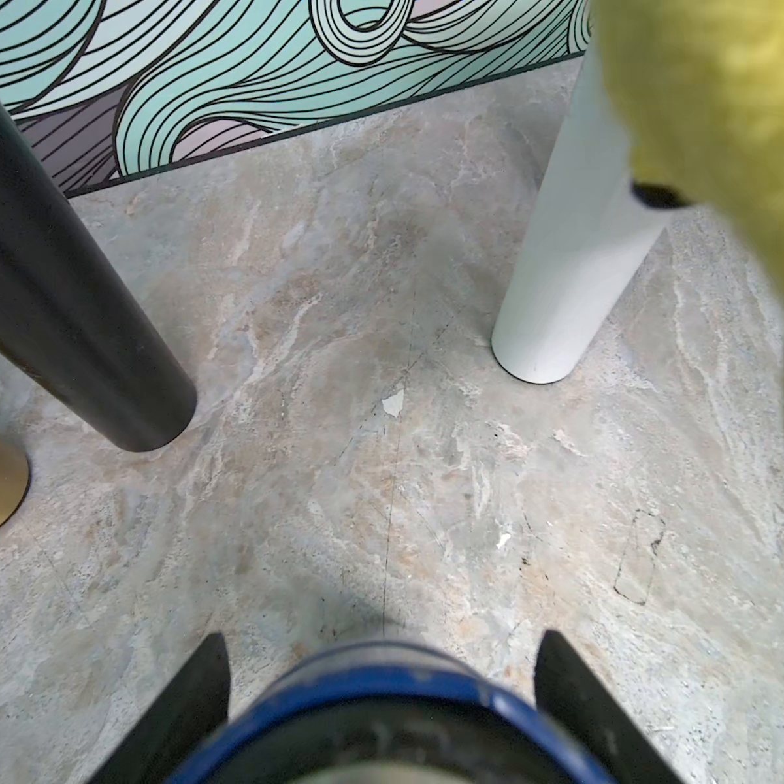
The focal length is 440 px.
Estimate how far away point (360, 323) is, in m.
0.35
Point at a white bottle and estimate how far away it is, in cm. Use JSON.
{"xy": [572, 273], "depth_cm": 23.8}
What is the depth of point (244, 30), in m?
0.41
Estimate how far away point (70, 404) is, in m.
0.25
